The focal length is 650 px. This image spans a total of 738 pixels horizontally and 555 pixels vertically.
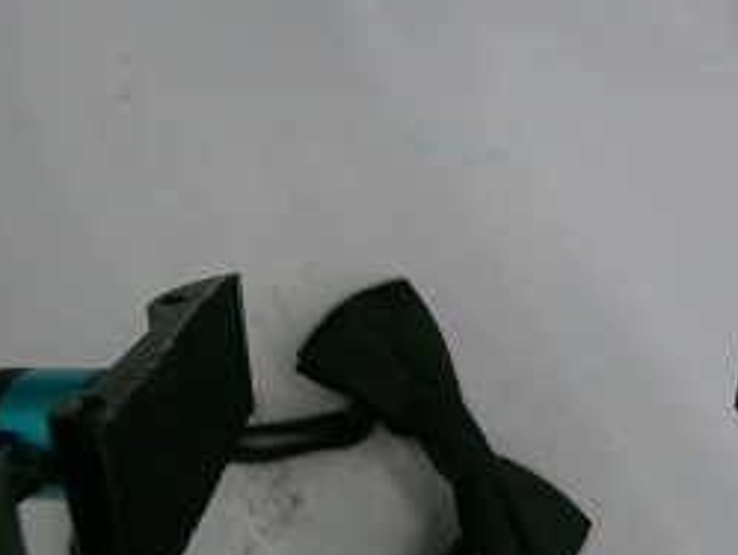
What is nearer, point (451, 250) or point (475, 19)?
point (451, 250)

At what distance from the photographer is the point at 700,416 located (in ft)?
0.649

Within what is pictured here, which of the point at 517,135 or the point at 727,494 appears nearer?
the point at 727,494

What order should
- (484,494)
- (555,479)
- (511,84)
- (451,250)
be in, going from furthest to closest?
(511,84) → (451,250) → (555,479) → (484,494)

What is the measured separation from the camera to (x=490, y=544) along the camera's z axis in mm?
163

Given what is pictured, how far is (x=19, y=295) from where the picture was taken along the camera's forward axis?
196 mm

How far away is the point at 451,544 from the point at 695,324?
0.109 meters

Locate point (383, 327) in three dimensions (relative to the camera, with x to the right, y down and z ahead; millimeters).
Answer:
(5, 14, 185)

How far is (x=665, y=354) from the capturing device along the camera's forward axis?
8.05 inches

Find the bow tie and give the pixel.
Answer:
[451,443]

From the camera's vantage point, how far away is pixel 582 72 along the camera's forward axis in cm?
24.1

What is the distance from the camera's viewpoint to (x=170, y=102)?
0.222 meters

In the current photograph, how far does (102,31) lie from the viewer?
23.0 centimetres

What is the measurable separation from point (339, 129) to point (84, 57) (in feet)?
0.289

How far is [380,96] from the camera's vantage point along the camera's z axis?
9.05 inches

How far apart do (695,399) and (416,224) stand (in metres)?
0.107

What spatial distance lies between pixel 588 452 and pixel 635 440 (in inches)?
0.65

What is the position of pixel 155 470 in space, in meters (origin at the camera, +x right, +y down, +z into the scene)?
(-0.024, 0.022, 0.074)
